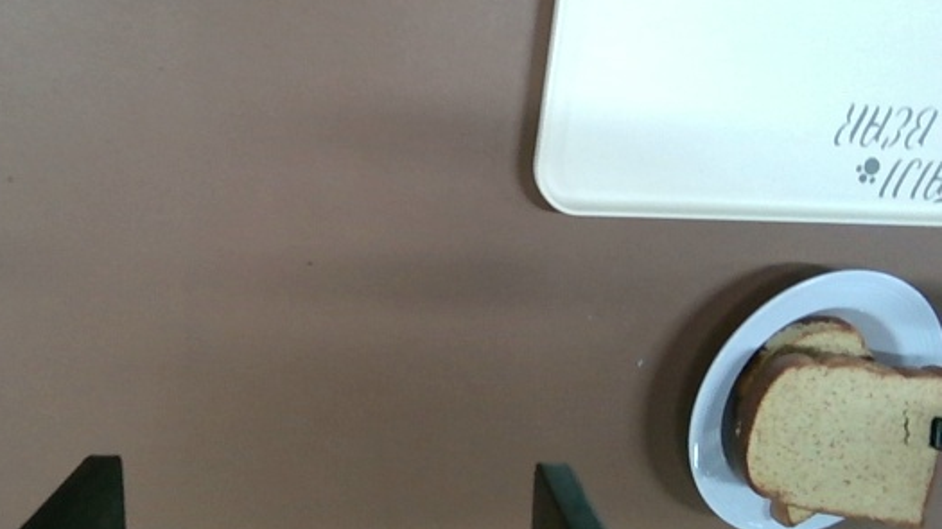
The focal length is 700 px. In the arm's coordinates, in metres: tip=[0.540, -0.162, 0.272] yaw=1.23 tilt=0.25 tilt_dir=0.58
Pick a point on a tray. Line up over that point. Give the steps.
Tray: at (745, 60)
Spot straight below the gripper: (265, 235)
Offset right in the picture: about 0.321 m
Offset up in the picture: about 0.101 m
Picture right, in the arm's axes = (cos(yaw), sin(yaw)) = (cos(1.23), sin(1.23)) = (0.334, 0.942)
Picture up, in the arm's axes = (-sin(yaw), cos(yaw)) = (-0.942, 0.334)
Move = offset right * picture right + offset up * picture up = 0.321 * (0.334, 0.942) + 0.101 * (-0.942, 0.334) = (0.012, 0.336) m
Target = tip + move = (0.540, -0.162) + (0.012, 0.336) = (0.552, 0.174) m
Distance to move = sqrt(0.012^2 + 0.336^2) = 0.336 m
Lined up before moving (within 0.02 m)? 0.336 >= 0.02, so no
